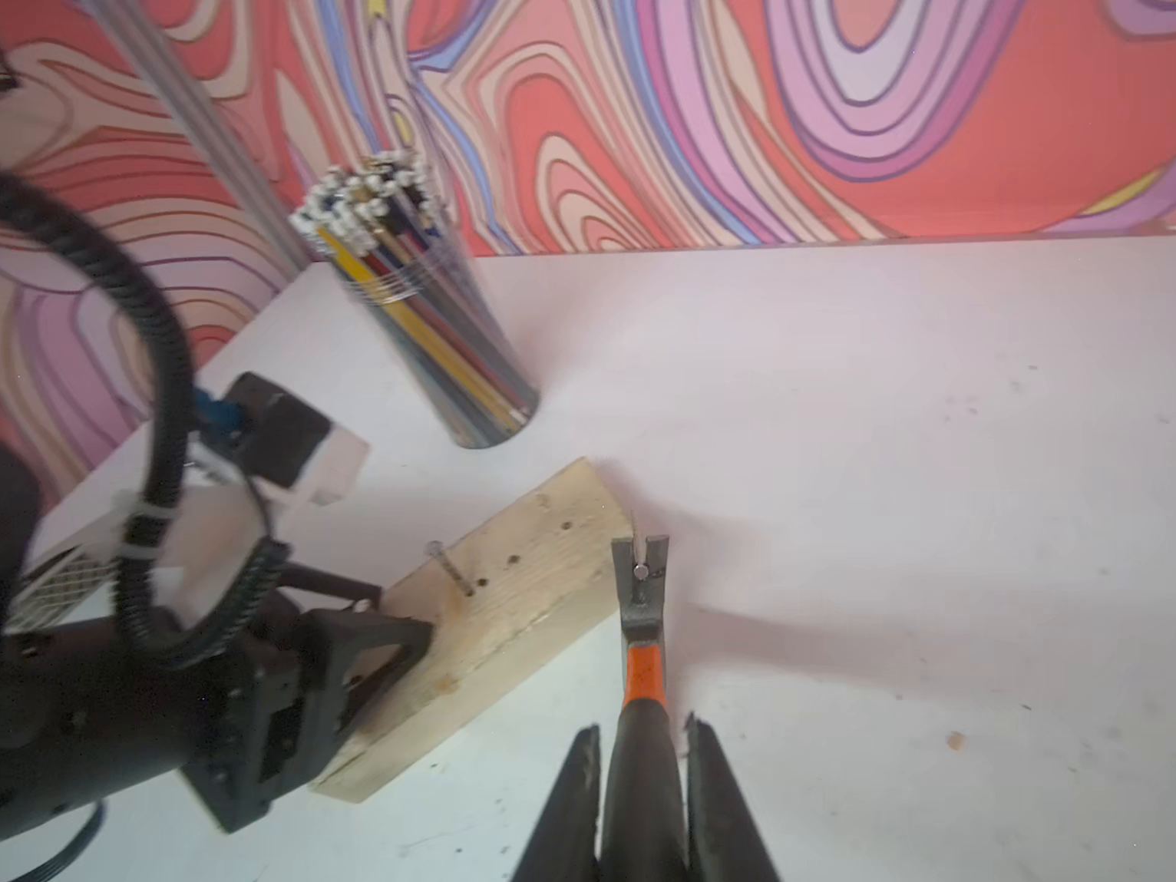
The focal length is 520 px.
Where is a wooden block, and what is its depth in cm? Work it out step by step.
Position in the image: (539, 554)
Endpoints: (413, 573), (504, 695)
Span in pixels = sqrt((504 - 413)^2 + (695 - 573)^2) = 152 px
Physical span ≈ 8.8 cm
Distance from the camera = focal length * physical span / span in pixels = 520 * 8.8 / 152 = 30.1 cm
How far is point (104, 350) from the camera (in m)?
0.561
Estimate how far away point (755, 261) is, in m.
0.497
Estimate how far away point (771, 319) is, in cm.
44.1
